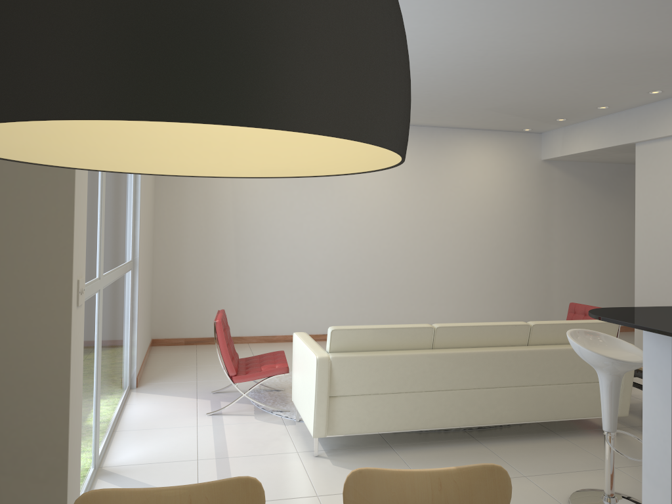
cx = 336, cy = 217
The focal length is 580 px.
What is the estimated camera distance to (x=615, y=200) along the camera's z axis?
9.54m

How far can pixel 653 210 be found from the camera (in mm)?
7075

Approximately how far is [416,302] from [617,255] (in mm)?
3586

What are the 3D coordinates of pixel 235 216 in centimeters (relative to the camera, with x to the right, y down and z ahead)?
(-140, -2, 809)

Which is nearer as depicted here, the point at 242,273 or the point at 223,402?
the point at 223,402

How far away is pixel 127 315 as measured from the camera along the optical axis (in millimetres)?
5483

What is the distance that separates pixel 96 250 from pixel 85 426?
1053 mm

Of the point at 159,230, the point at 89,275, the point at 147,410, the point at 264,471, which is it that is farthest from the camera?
the point at 159,230

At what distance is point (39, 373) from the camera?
2156mm

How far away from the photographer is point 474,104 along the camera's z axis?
7.22 meters

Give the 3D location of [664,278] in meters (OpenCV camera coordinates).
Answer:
(3.89, 0.72, 6.89)

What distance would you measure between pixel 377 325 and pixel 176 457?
1.68 meters

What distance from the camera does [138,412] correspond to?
5020 mm

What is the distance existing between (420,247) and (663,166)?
336 cm

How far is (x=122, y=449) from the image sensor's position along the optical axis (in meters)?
4.18

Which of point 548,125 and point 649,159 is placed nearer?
point 649,159

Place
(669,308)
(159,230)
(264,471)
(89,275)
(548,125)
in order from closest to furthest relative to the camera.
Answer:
(669,308) → (89,275) → (264,471) → (159,230) → (548,125)

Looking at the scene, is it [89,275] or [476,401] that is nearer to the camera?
[89,275]

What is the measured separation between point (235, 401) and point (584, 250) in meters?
6.66

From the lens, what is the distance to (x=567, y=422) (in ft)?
16.2

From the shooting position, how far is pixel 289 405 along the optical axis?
525 cm

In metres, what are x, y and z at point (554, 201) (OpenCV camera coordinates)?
(3.50, -0.26, 9.28)

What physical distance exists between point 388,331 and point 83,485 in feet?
7.00
